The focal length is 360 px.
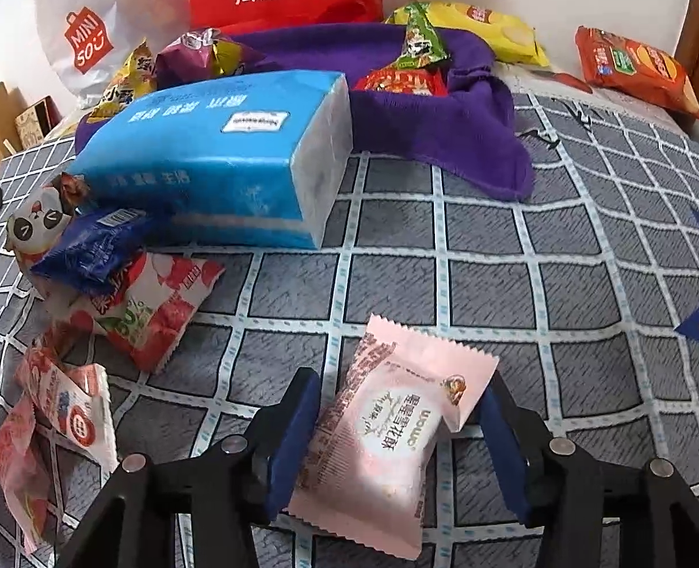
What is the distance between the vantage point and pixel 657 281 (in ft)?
0.430

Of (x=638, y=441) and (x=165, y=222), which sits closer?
(x=638, y=441)

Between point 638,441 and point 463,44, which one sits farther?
point 463,44

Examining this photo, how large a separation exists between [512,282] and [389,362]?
69mm

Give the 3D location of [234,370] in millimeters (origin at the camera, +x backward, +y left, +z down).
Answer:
(-133, 46, 34)

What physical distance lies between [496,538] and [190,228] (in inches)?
7.16

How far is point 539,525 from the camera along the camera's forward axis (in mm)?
56

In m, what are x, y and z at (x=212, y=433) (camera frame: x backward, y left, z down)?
(-0.115, 0.051, 0.054)

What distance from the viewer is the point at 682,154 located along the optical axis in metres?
0.199

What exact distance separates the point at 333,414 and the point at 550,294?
0.339 ft

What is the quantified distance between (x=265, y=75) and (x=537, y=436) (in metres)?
0.197

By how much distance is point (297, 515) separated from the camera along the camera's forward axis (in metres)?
0.093

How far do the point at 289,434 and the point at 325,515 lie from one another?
1.31 inches

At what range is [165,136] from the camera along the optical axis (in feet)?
0.455

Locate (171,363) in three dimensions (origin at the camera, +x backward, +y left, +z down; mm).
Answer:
(-136, 77, 33)

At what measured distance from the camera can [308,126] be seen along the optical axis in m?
0.130

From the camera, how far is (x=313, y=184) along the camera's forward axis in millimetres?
144

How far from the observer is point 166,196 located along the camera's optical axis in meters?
0.144

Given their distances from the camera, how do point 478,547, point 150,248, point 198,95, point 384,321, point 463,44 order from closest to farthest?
point 478,547
point 384,321
point 198,95
point 150,248
point 463,44

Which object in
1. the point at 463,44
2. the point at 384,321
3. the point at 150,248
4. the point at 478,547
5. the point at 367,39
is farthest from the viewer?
the point at 367,39

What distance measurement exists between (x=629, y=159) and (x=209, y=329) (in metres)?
0.295

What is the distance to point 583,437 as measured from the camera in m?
0.098

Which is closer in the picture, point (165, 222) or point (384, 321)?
point (384, 321)
